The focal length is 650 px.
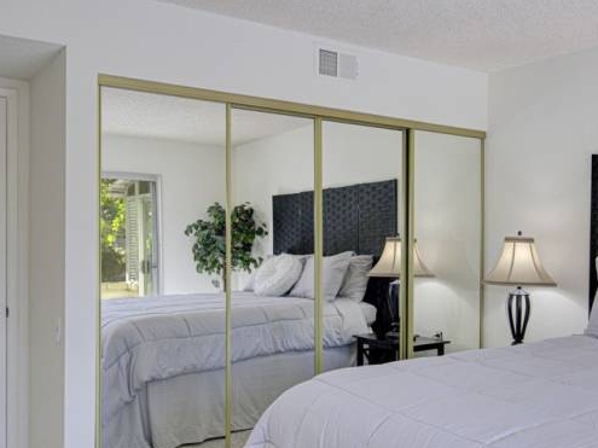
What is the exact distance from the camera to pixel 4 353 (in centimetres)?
354

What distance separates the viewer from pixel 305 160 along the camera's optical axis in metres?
3.56

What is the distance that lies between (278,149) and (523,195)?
1666mm

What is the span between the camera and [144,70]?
304 cm

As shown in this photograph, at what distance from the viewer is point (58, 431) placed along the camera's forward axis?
2.94 m

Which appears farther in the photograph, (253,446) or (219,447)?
(219,447)

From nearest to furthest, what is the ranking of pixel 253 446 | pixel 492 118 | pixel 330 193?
1. pixel 253 446
2. pixel 330 193
3. pixel 492 118

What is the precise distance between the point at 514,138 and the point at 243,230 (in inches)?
77.0

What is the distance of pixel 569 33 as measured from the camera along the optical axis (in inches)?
135

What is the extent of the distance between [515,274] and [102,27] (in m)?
2.56

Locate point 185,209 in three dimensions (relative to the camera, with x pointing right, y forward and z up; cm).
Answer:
(-56, 325, 7)

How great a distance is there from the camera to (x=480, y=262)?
4.30 meters

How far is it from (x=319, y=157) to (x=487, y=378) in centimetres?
173

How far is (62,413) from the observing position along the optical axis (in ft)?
9.41

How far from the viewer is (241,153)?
10.9 feet

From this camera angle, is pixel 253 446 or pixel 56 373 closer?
pixel 253 446

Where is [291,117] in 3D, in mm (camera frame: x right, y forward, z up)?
(-35, 3525, 573)

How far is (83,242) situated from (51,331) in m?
0.52

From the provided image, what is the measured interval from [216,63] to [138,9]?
0.43 meters

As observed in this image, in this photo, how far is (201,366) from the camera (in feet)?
10.6

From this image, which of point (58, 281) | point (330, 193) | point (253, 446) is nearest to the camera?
point (253, 446)

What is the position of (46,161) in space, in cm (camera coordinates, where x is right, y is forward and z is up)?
(-120, 321, 30)
